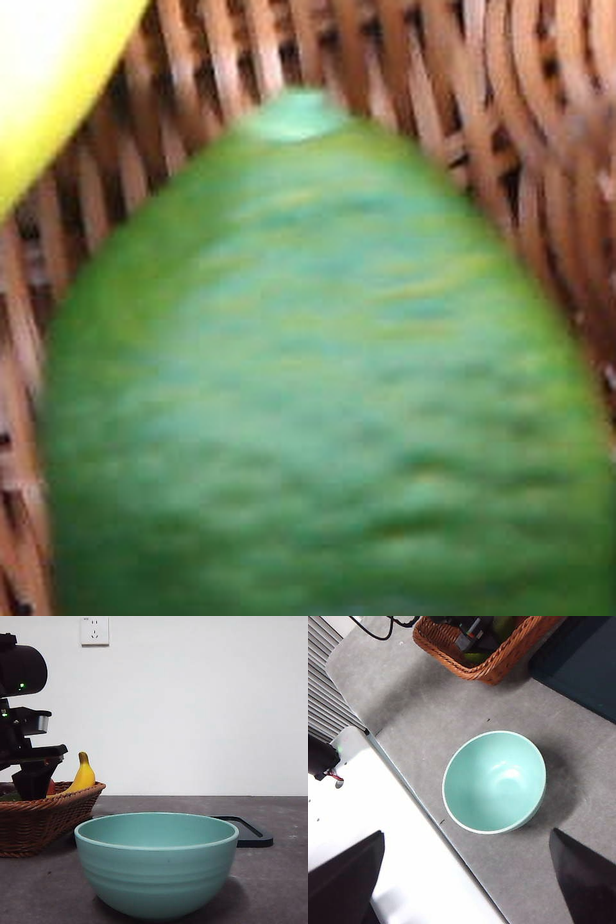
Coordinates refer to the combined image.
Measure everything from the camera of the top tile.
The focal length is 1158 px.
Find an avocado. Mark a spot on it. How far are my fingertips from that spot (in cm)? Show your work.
Where the fingertips would meet: pixel (268, 476), depth ≈ 12.3 cm
Avocado: pixel (330, 476), depth ≈ 8.9 cm
Forward = object depth − fingertip depth = 8.9 − 12.3 = -3.4 cm
Right of the fingertips ≈ 0.5 cm
Down from the fingertips ≈ -0.8 cm
Distance = √(forward² + right² + down²) = √((-3.4)² + 0.5² + (-0.8)²) = 3.5 cm
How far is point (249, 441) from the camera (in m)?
0.090
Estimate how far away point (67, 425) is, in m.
0.099
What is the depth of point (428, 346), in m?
0.094
